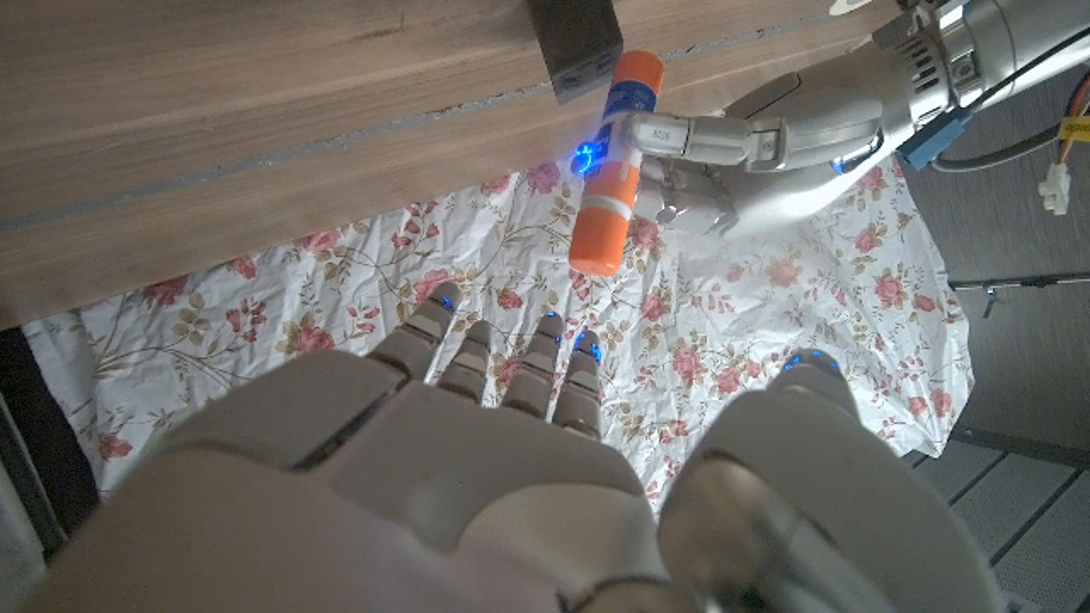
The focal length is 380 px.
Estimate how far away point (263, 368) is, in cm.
55.7
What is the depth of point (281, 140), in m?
0.313
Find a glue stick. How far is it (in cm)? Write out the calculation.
Pixel: (637, 94)
Opposite edges: (598, 158), (640, 168)
Size in pixels = √((640 − 598)² + (168 − 158)²) = 43 px
True size ≈ 1.8 cm
Distance from the camera = focal length × true size ÷ size in pixels = 380 × 1.8 ÷ 43 = 15.9 cm
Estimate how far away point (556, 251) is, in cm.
66.7
